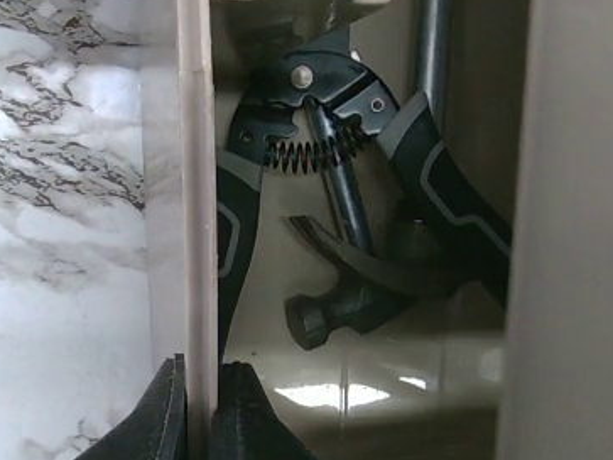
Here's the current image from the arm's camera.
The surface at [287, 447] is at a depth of 9.1 centimeters.
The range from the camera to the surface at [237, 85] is 20.5 centimeters.
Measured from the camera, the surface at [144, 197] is 20.8 centimeters away.
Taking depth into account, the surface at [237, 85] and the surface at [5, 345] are 10.9 centimeters apart.
